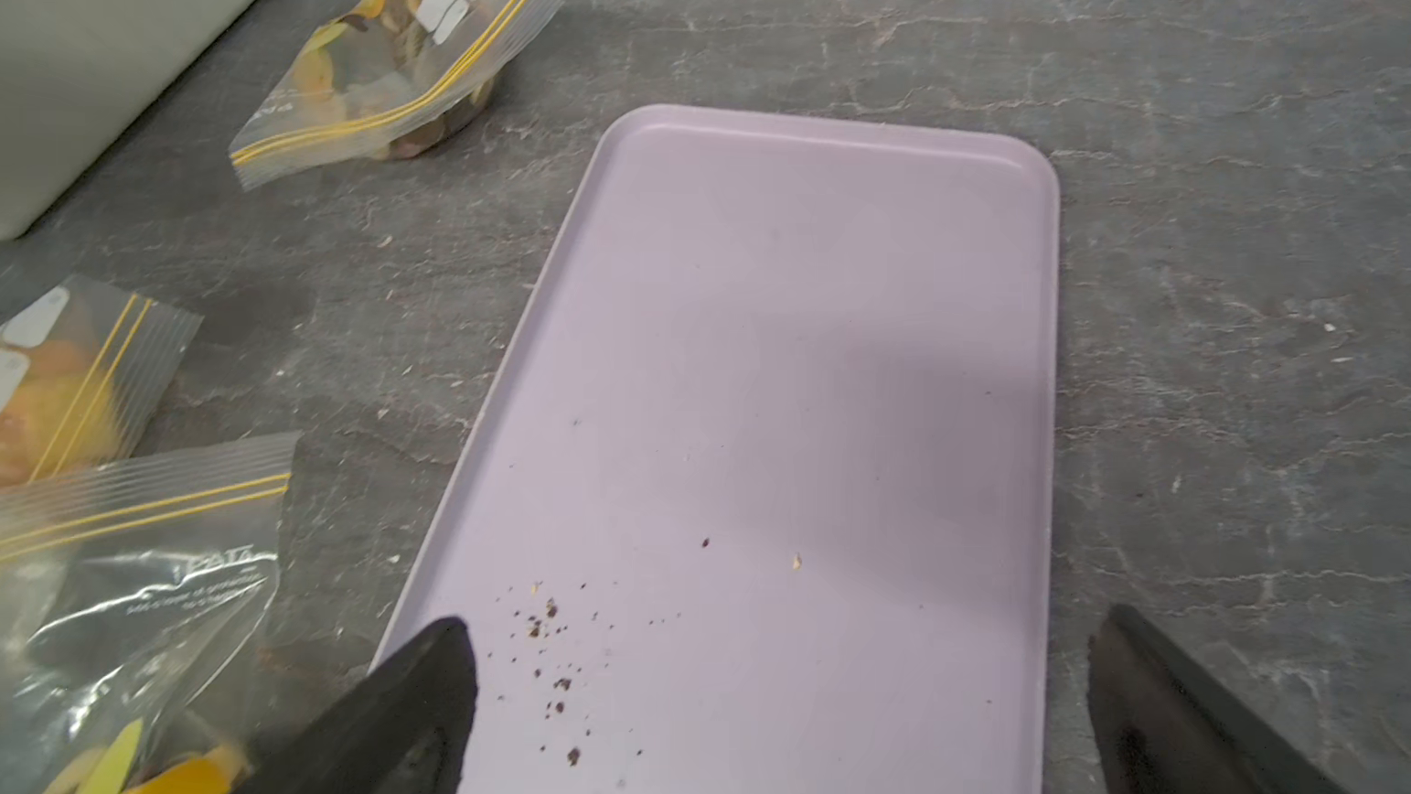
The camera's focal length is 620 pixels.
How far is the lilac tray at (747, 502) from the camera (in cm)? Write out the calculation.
Physical size ~ 28.2 cm
Opposite edges: (447, 490), (1050, 510)
Size in pixels = sqrt((1050 - 447)**2 + (510 - 490)**2) = 603 px
Depth = focal length * physical size / size in pixels = 620 * 28.2 / 603 = 29.0 cm
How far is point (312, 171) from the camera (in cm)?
43.0
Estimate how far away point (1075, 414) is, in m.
0.29
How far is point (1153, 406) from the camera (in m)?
0.28
